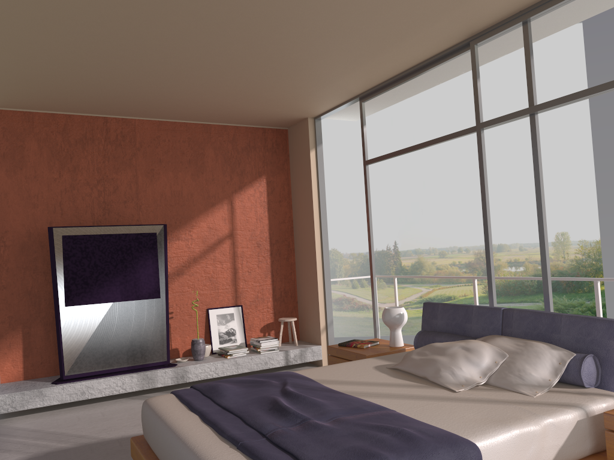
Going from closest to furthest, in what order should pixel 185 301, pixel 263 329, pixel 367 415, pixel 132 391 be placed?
pixel 367 415 < pixel 132 391 < pixel 185 301 < pixel 263 329

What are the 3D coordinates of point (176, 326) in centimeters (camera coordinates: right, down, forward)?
(-156, 116, 637)

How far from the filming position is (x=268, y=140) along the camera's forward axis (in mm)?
7131

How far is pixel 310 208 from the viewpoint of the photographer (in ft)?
22.2

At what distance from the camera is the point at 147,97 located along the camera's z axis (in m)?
5.59

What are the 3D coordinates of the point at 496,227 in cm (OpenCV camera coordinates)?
(801, -11, 2244)

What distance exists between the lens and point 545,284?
13.0 ft

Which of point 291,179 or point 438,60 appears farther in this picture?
point 291,179

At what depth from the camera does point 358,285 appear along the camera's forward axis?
77.0 feet

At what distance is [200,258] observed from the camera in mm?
6571

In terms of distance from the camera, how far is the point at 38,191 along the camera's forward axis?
5.76 meters

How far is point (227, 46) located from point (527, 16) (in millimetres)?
2335

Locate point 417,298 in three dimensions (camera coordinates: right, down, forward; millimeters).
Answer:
(4753, 2965, 22968)

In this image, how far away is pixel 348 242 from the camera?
77.5 feet

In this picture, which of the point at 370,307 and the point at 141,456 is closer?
the point at 141,456

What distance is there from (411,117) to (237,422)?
22.0 metres

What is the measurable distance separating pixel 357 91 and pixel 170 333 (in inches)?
140

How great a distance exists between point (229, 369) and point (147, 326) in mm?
1041

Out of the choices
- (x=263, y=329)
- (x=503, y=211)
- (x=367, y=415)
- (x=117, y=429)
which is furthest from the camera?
(x=503, y=211)

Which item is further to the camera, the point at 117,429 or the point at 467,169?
the point at 467,169

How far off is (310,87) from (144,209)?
2435 mm

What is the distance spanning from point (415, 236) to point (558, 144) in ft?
22.9

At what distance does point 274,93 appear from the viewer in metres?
5.68
